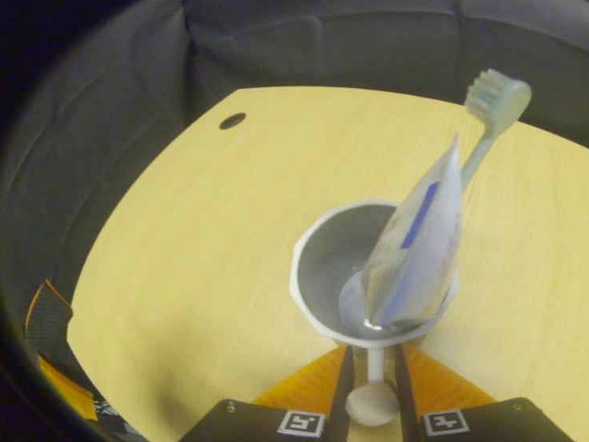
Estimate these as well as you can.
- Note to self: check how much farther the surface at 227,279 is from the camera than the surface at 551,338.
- 14.9 cm
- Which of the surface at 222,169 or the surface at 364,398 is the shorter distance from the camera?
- the surface at 364,398
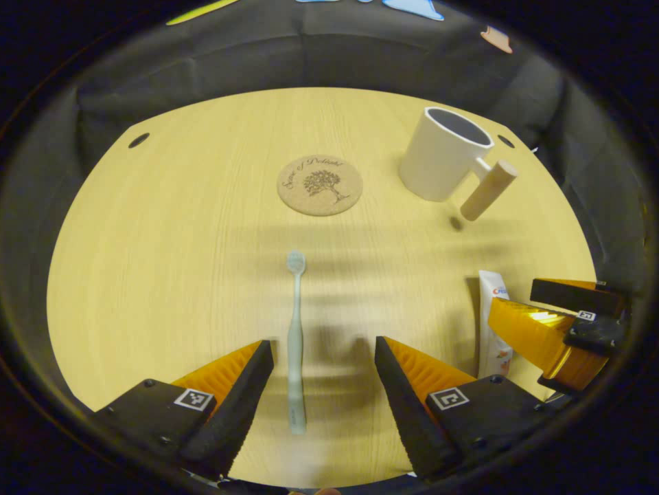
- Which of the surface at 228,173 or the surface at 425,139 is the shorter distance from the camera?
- the surface at 425,139
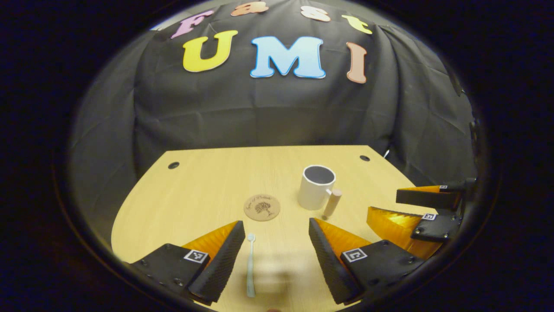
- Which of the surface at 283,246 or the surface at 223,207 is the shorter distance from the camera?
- the surface at 283,246
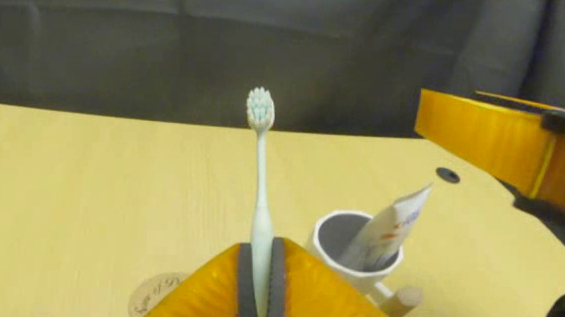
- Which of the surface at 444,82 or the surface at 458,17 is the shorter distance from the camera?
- the surface at 458,17
